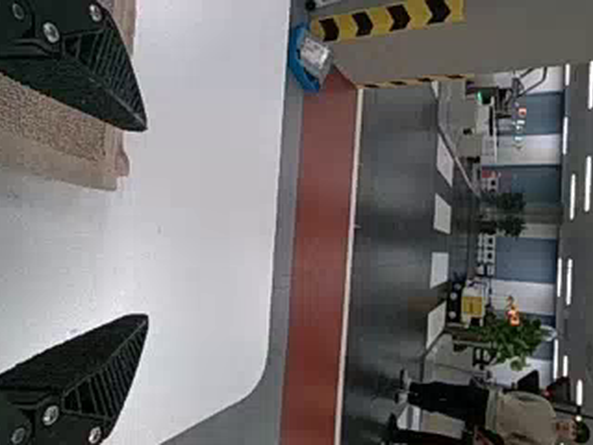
(1) Which has the larger distance to the camera, the spot at pixel (x=236, y=319) or the spot at pixel (x=191, y=217)?
Solution: the spot at pixel (x=236, y=319)
(2) What distance separates the spot at pixel (x=126, y=19) from the camera?
Solution: 254 mm
(3) closer one? the spot at pixel (x=188, y=419) / the spot at pixel (x=321, y=264)
Solution: the spot at pixel (x=188, y=419)
(4) the spot at pixel (x=151, y=65) vs the spot at pixel (x=451, y=247), which is further away
Solution: the spot at pixel (x=451, y=247)
(5) Tell me how far it is between the spot at pixel (x=191, y=217) and the spot at pixel (x=151, y=65).
Solution: 114 mm
